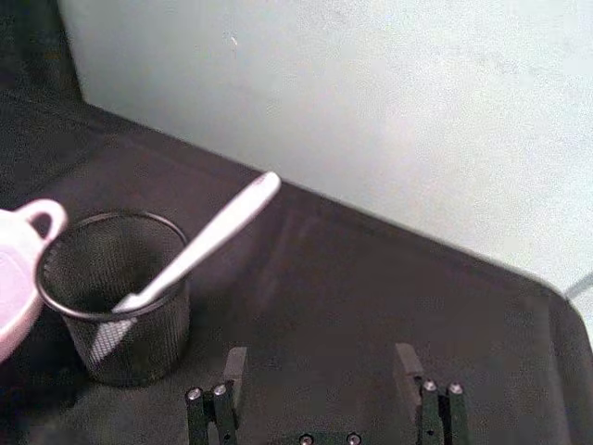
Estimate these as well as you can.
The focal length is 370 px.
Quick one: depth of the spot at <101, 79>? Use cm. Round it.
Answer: The depth is 87 centimeters.
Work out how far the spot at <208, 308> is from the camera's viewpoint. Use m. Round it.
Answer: The camera is 0.34 meters from the spot at <208, 308>.
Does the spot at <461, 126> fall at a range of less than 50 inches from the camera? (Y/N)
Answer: Y
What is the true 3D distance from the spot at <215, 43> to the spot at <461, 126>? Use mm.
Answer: Close to 498 millimeters.
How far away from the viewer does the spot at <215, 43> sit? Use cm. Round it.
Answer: The depth is 72 centimeters.
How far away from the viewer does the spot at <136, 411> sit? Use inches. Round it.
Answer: 10 inches from the camera.
